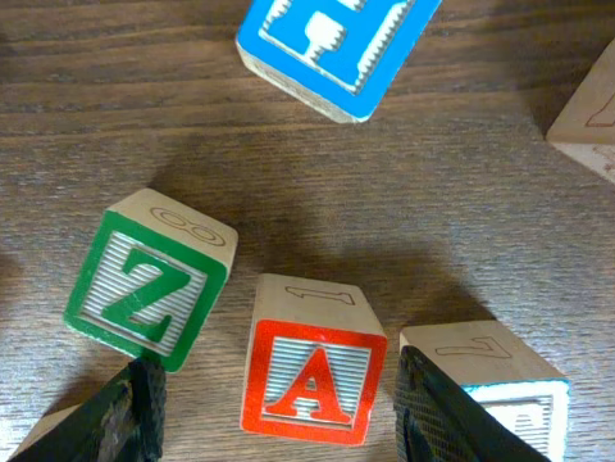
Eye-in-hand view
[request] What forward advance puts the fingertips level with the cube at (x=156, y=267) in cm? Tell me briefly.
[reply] Roughly 0.8 centimetres.
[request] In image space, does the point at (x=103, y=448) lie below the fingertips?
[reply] Yes.
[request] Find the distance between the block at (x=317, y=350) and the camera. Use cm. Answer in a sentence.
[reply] It's roughly 9.5 centimetres from the lens.
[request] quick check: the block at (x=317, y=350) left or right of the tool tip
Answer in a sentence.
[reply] I'd say right.
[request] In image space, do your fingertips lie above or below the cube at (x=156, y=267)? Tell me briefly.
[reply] The fingertips appear below the cube at (x=156, y=267) in the image.
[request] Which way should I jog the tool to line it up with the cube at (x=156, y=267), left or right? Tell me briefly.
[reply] Easy: left.
